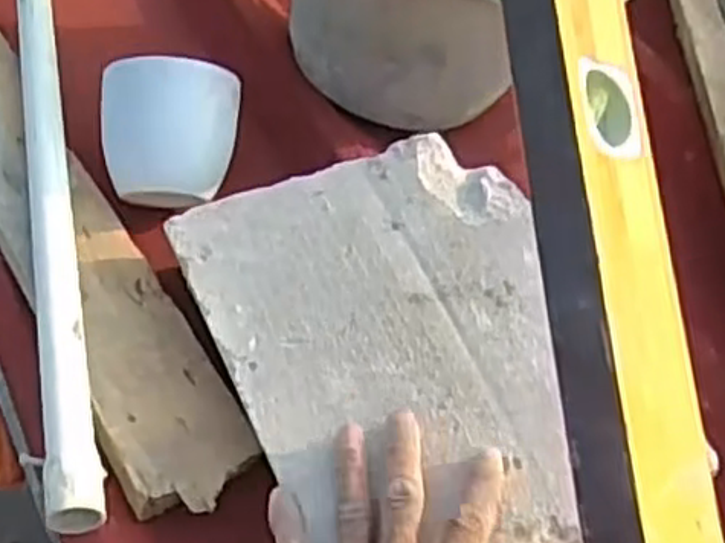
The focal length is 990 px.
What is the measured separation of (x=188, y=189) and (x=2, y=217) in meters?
0.12

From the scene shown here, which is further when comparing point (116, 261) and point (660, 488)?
point (116, 261)

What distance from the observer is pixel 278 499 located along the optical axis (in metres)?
0.50

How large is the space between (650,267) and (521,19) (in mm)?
116

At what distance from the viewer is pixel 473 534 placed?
469 mm

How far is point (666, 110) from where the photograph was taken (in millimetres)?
781

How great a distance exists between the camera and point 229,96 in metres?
0.66

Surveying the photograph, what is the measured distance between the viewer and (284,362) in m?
0.55

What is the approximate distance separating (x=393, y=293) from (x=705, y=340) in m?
0.23

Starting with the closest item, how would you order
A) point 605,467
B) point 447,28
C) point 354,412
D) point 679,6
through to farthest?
1. point 605,467
2. point 354,412
3. point 447,28
4. point 679,6

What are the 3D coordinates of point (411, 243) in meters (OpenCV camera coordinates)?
(0.027, -0.017, 0.581)

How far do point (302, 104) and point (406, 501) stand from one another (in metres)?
0.35

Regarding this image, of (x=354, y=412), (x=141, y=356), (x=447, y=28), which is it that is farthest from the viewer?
(x=447, y=28)

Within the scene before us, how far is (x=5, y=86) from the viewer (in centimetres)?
70.0

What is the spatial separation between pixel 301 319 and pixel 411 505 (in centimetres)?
12.9

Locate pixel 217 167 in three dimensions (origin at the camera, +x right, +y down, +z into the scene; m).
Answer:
(-0.099, -0.072, 0.668)

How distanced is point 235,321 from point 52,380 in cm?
10.8

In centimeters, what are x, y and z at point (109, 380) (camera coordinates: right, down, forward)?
(-14.9, 6.4, 56.9)

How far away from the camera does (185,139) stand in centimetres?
65.0

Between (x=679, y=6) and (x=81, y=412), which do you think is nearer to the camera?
(x=81, y=412)

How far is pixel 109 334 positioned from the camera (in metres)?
0.59

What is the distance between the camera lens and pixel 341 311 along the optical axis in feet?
1.84
